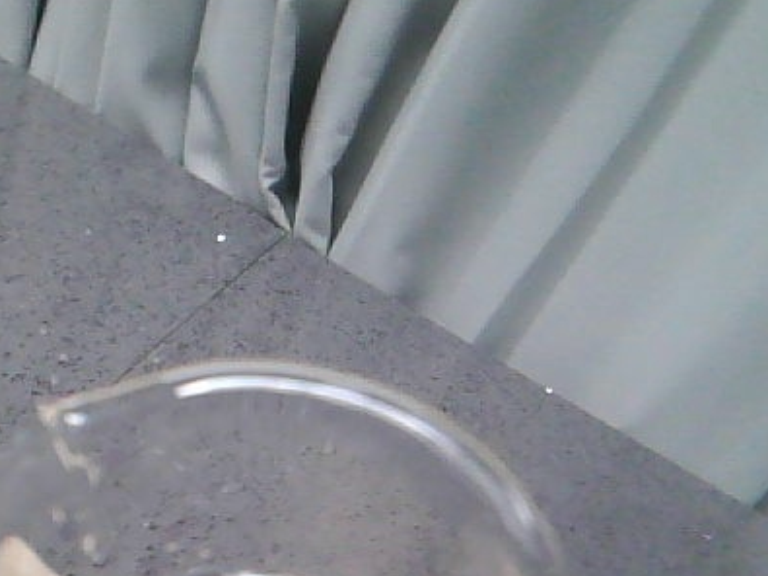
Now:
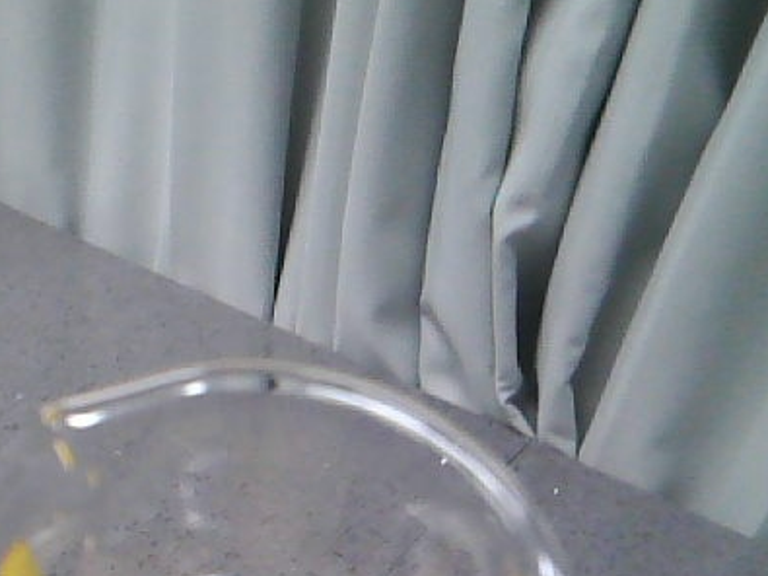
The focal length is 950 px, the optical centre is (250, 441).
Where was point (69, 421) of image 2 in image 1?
moved
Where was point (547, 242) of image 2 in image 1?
[331, 10]
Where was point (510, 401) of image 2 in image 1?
[272, 190]
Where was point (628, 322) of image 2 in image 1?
[394, 117]
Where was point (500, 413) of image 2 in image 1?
[261, 201]
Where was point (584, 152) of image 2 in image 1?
out of view
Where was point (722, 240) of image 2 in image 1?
[491, 40]
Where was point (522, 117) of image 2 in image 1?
out of view
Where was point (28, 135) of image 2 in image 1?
out of view
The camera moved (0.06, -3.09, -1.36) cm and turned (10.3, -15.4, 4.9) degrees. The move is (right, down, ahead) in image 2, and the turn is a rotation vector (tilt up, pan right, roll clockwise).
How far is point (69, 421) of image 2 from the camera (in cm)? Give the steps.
In image 1: it moved, so can't triangulate
Depth by eye ≈ 11.5 cm
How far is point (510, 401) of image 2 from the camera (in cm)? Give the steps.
In image 1: (272, 190)
Lens distortion: small
Without the rotation = (272, 190) rotated by (-10.3, 15.4, -4.9) degrees = (516, 349)
Parallax in y = 349 − 401 = -52 px
Pixels from centre = 349 − 441 = -92 px
Depth = (focal length × move down − pixels from centre × move ahead) / parallax = (950 × (-3.09) − (-92) × (-1.36)) / (-52) = (-2935.5 − 125.12) / (-52) = -3060.62 / (-52) = 58.9 cm
